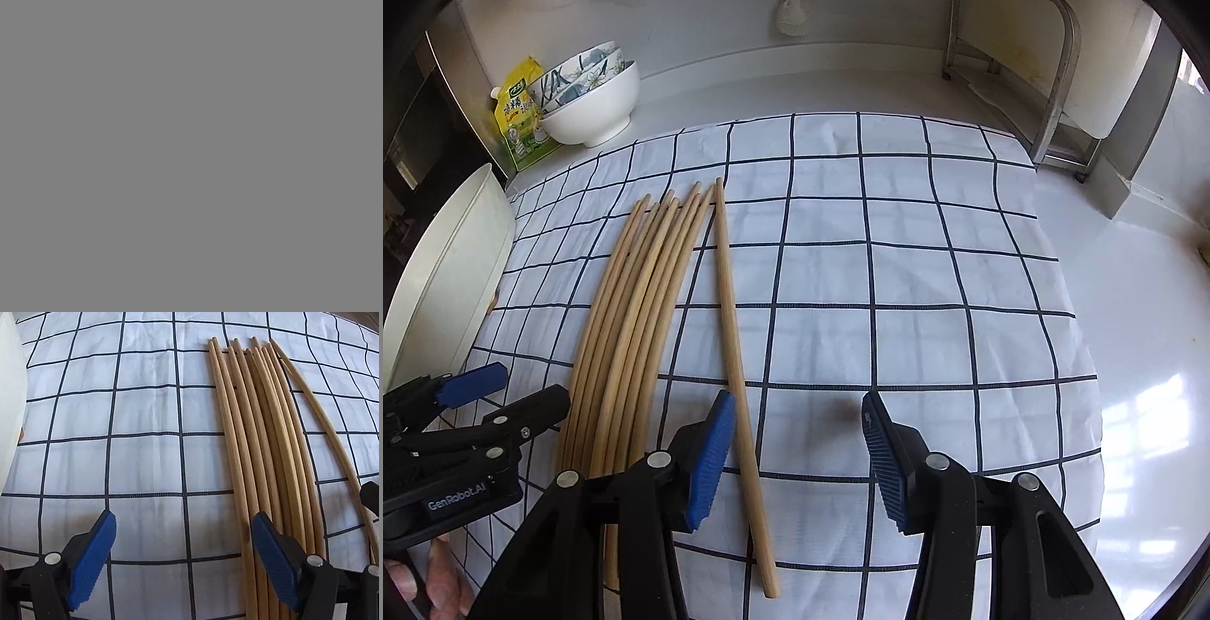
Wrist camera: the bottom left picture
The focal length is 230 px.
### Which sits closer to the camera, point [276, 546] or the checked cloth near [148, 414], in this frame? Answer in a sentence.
Of point [276, 546] and the checked cloth near [148, 414], the one in front from the camera's view is point [276, 546].

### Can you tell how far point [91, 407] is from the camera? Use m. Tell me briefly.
The depth of point [91, 407] is 0.146 metres.

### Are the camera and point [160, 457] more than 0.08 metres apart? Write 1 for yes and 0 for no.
1

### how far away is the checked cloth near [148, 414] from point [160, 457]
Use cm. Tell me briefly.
Straight-line distance, point [160, 457] to the checked cloth near [148, 414]: 3.2 centimetres.

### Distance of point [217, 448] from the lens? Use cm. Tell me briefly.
The camera is separated from point [217, 448] by 14.4 centimetres.

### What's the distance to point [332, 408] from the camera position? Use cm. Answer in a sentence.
From the viewpoint of this photo, point [332, 408] is 16.6 centimetres away.

